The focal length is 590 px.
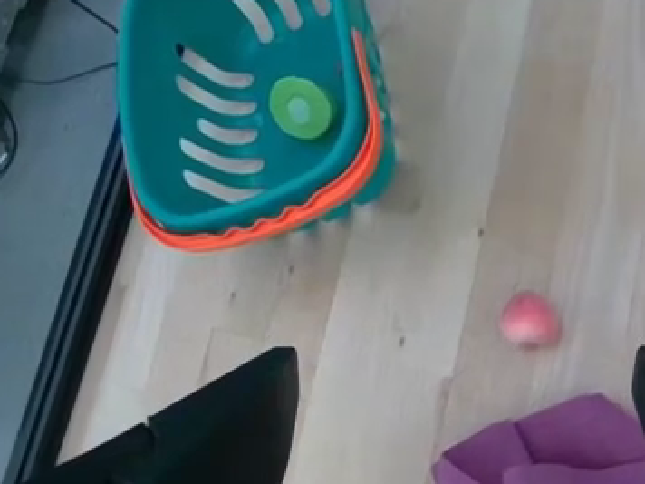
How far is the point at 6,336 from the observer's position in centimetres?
195.7

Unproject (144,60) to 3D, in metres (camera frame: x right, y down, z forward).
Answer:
(-0.116, -0.120, 0.421)

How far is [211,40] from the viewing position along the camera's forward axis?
0.477m

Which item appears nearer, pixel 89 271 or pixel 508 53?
pixel 508 53

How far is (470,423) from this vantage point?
0.330 metres

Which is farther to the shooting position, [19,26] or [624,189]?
[19,26]

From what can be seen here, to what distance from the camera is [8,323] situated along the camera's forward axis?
1.970m

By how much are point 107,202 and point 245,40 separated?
0.560 feet

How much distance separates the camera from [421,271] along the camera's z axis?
37.3 centimetres

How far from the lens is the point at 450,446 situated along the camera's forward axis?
0.300 m

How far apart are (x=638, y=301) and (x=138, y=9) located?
37.6cm

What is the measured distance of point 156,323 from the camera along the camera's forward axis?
47.3cm

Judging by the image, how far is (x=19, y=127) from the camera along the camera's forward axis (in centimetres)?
220.8

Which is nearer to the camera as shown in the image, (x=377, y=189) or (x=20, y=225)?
(x=377, y=189)

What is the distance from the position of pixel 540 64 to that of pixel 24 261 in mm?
1960

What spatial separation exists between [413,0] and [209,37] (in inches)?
6.25

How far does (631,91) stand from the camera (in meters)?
0.334

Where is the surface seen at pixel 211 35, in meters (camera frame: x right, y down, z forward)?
(-0.082, -0.157, 0.477)

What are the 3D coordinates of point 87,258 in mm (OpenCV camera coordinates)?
(-184, 14, 504)

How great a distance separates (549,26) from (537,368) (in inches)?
8.78

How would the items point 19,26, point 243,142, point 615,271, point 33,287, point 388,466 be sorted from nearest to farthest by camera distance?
point 615,271, point 388,466, point 243,142, point 33,287, point 19,26

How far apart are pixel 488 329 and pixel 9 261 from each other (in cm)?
201.6

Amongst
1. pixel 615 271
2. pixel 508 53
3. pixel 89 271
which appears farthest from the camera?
pixel 89 271
